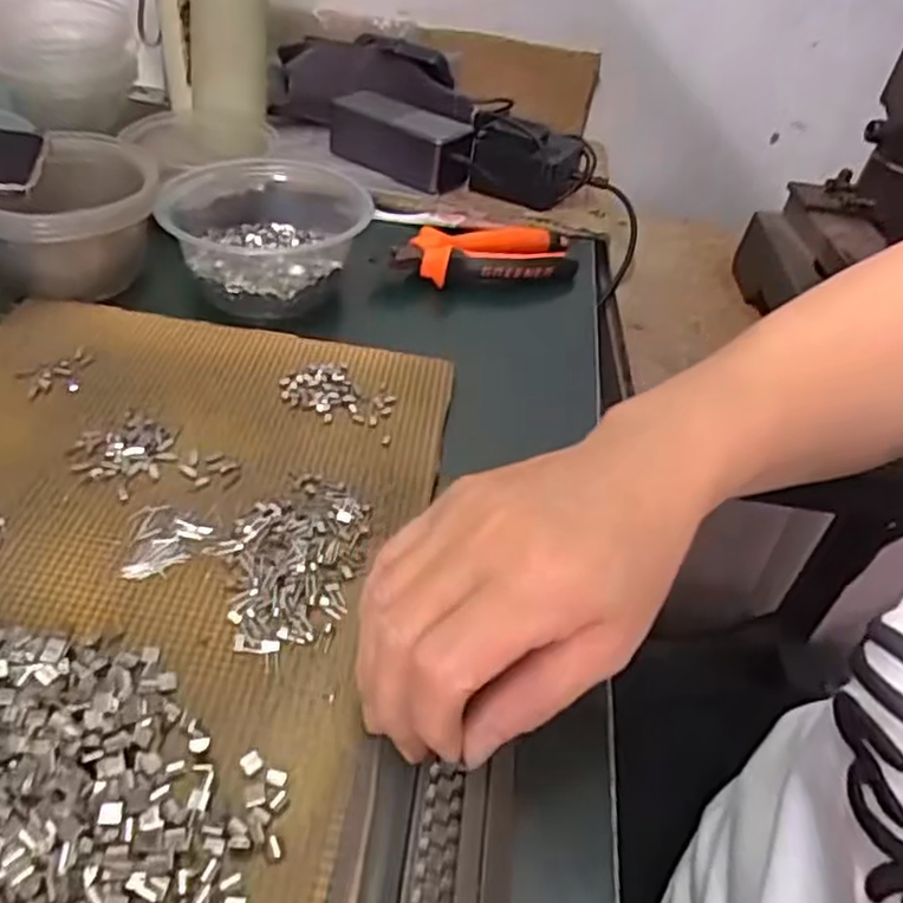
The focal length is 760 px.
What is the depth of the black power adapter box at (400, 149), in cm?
67.7
